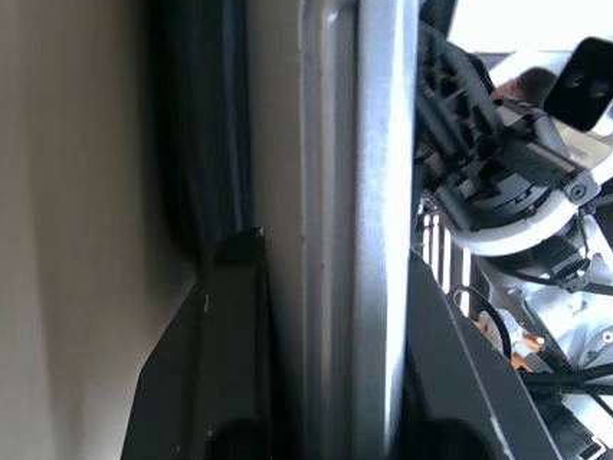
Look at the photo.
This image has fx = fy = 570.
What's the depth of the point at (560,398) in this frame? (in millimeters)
About 346 mm
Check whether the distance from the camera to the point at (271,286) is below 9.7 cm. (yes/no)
Yes
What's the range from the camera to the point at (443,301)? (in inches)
About 3.0 in
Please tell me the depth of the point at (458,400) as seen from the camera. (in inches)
About 2.5 in
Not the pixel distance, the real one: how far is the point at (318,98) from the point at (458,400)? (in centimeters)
About 3.5 cm
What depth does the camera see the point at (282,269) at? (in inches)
About 2.7 in
